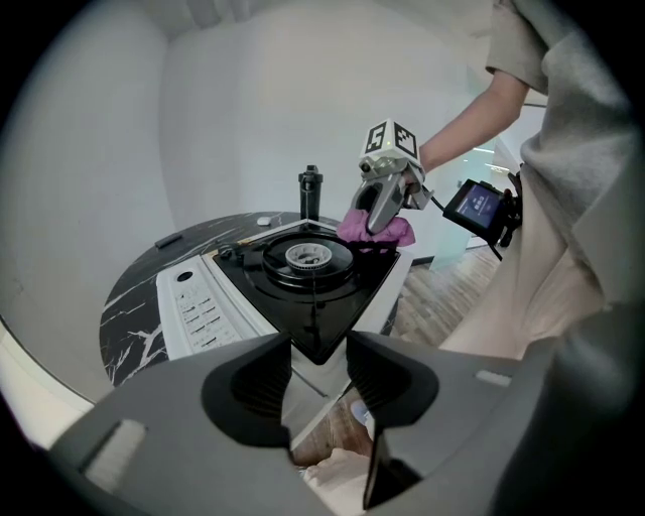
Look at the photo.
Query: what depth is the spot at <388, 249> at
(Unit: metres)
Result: 0.232 metres
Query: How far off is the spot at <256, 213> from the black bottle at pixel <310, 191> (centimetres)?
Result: 36.5 centimetres
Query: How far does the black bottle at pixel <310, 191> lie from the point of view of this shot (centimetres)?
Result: 50.9 centimetres
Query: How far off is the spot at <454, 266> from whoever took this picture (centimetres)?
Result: 187.1 centimetres
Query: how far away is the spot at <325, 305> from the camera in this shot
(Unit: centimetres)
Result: 14.2 centimetres
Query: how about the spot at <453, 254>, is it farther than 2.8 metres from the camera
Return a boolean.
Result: False
